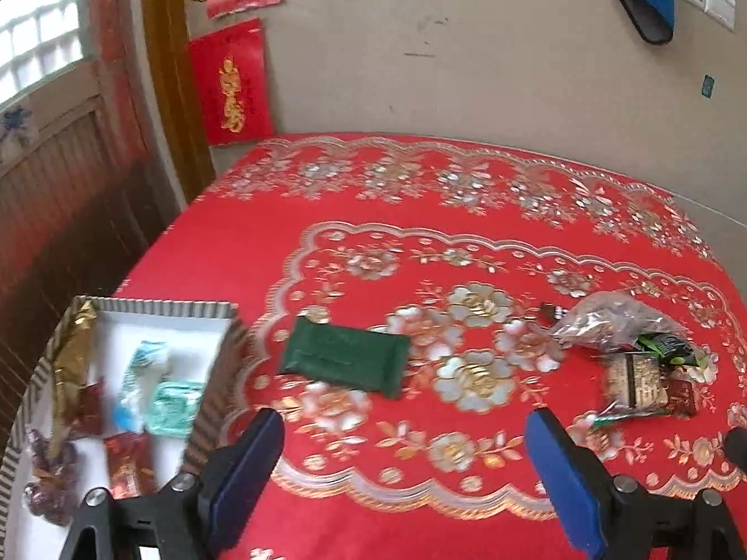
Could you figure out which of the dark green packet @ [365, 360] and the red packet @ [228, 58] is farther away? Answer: the red packet
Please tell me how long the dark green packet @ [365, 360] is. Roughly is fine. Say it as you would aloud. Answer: ninety-three millimetres
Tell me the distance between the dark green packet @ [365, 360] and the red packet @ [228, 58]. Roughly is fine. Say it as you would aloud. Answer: six hundred thirty-eight millimetres
